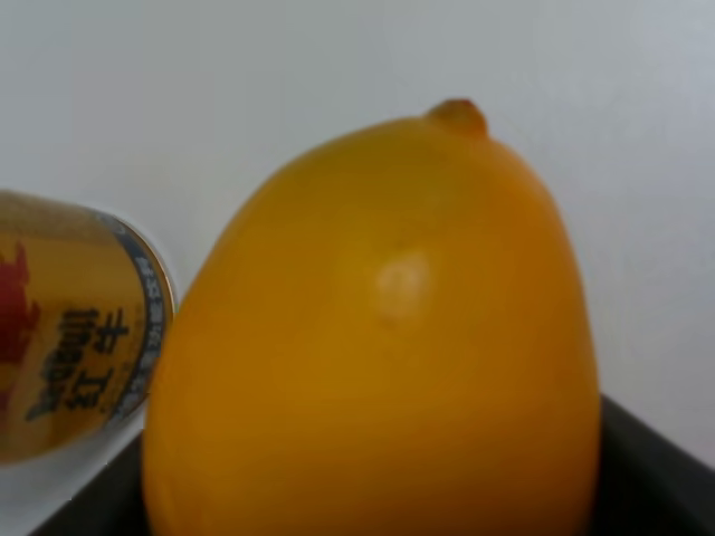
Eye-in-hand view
Input: Identify whichever of point (610, 101) and point (38, 478) lies farther from the camera.
Output: Point (38, 478).
Input: Find the depth of point (654, 393). (in centimetres)
Output: Roughly 14.4 cm.
Input: What's the distance from my viewpoint to point (312, 20) in centimetres?
Output: Roughly 17.2 cm.
Input: What's the camera's distance to point (251, 141) in centimetres?
Output: Roughly 17.3 cm.
Input: Point (654, 393) from point (38, 478), distance in centimetres?
Output: Roughly 15.3 cm.
